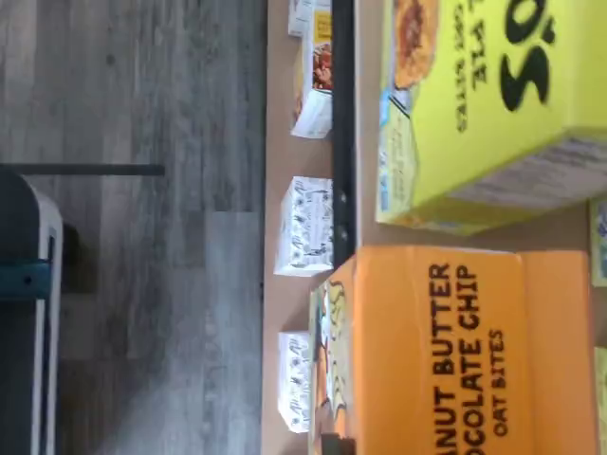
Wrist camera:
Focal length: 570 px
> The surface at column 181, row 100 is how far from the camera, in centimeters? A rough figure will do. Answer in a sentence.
The camera is 102 centimetres from the surface at column 181, row 100.
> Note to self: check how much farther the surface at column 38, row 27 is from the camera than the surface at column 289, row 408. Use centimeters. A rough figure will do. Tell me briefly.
Just about 28 centimetres.
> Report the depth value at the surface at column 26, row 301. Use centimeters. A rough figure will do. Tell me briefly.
Looks like 62 centimetres.
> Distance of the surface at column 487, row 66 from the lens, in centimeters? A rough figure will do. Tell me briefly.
Depth: 19 centimetres.
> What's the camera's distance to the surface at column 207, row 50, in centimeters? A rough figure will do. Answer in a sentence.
I'd say 105 centimetres.
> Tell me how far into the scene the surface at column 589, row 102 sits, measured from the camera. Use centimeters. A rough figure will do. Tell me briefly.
Looks like 15 centimetres.
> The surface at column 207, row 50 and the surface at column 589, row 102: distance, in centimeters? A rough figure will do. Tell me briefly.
About 99 centimetres, straight-line.
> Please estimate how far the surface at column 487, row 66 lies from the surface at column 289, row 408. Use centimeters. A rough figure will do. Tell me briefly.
roughly 61 centimetres
